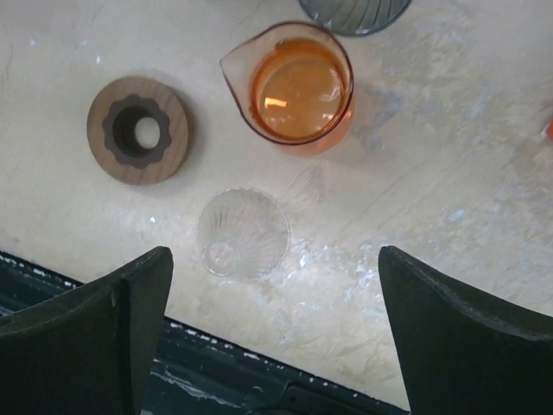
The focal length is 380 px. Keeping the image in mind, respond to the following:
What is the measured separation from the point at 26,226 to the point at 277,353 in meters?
0.305

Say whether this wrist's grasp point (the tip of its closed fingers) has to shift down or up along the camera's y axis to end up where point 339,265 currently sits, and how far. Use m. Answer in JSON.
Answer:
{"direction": "down", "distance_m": 0.040}

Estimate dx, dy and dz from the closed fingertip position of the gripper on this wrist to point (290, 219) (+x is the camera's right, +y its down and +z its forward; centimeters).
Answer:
(1.5, -0.6, 21.9)

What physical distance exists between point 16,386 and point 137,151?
0.325 metres

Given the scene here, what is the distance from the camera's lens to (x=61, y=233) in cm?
40.3

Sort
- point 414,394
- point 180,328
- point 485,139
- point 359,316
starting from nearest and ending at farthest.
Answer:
point 414,394 < point 485,139 < point 359,316 < point 180,328

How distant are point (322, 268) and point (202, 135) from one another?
176 millimetres

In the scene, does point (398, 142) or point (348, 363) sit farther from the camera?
point (348, 363)

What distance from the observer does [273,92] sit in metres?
0.345

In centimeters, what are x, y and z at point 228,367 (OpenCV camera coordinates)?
(-5.1, 17.1, 39.8)

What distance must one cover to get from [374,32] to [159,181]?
236mm

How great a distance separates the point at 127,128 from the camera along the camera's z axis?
0.363m

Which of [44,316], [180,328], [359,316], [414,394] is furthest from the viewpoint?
[180,328]

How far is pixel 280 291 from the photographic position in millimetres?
381

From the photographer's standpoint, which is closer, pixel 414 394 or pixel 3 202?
pixel 414 394

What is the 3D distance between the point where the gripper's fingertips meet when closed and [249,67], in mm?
137

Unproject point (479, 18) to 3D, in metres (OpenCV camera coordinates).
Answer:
(0.174, -0.162, 0.320)

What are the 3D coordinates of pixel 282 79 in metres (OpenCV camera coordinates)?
(0.005, -0.115, 0.339)

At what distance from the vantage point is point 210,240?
1.254 ft

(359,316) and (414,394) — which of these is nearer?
(414,394)

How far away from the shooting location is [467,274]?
1.162 ft

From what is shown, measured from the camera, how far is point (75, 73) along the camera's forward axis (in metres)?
0.373

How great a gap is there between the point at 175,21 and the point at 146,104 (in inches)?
3.35

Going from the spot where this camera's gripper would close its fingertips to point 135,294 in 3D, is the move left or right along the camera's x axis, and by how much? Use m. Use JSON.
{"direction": "left", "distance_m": 0.041}

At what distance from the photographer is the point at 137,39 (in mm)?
360

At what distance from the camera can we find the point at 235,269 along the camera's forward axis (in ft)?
1.259

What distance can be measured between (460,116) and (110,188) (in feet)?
1.133
